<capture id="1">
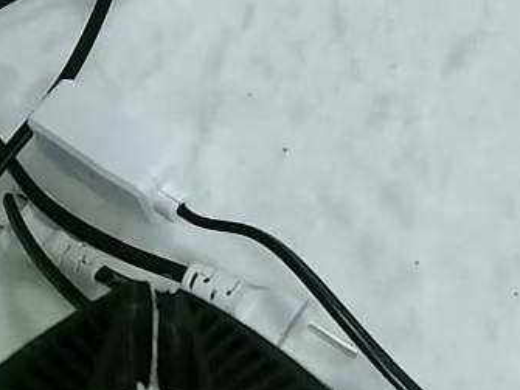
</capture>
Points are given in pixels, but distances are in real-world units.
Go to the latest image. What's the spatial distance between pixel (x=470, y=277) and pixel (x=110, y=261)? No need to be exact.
0.11 m
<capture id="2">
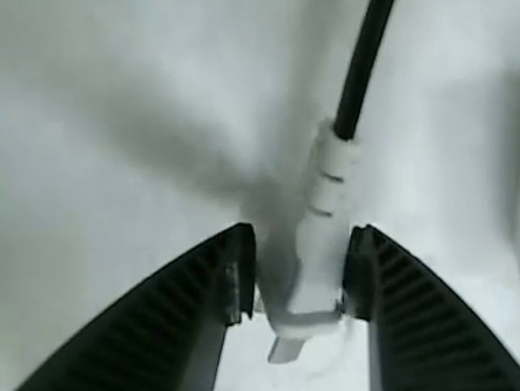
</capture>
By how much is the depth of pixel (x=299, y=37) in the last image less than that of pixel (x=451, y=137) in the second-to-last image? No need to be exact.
0.12 m
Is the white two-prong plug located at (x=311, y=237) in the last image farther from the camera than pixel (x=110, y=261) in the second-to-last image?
No
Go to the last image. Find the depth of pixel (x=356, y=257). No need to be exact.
0.12 m
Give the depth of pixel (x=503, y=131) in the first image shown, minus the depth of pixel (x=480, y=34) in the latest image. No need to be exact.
0.13 m
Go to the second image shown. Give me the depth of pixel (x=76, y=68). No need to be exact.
0.11 m
